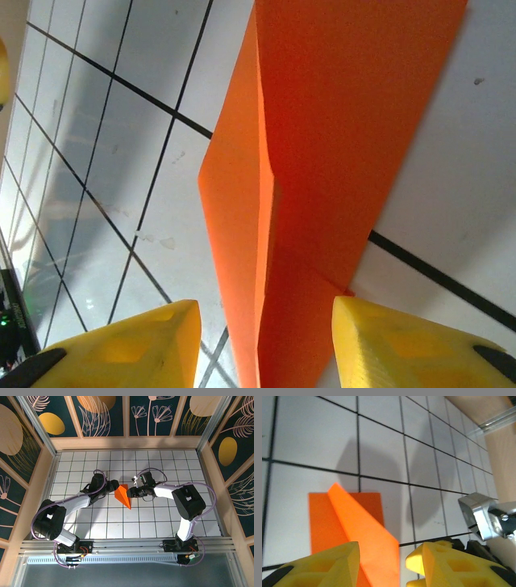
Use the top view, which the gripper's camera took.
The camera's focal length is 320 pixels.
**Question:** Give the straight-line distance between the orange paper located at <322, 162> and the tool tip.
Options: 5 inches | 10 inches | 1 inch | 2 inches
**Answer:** 2 inches

